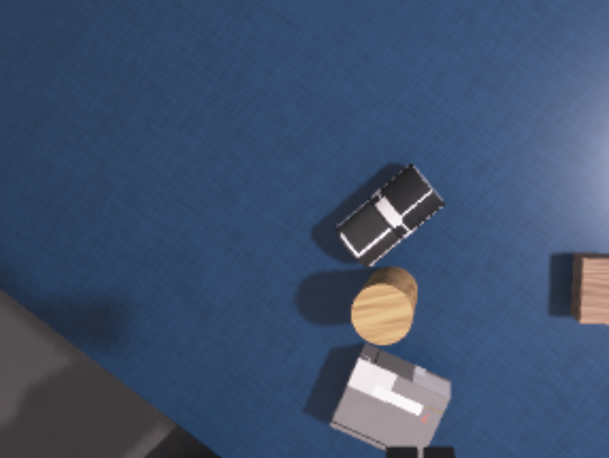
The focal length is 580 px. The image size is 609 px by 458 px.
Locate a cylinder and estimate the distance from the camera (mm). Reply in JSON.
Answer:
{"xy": [386, 305], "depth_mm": 314}

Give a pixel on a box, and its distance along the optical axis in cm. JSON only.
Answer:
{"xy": [390, 401], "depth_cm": 34.6}

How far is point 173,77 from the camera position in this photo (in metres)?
0.390

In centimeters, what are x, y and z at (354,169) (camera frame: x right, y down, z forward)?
(3.4, -3.7, 36.7)

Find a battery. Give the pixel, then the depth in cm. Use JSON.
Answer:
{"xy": [388, 216], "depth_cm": 33.2}

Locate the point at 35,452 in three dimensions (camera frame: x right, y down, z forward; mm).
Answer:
(-304, 261, 748)

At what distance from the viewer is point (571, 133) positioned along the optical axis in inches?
13.04

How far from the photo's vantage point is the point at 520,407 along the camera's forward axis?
35.7 centimetres

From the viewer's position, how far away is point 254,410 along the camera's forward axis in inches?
15.82

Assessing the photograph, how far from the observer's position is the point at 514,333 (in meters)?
0.353

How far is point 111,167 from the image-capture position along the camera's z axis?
16.02 inches

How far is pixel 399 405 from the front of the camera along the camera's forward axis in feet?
1.132

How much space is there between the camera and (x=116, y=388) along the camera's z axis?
0.922 metres
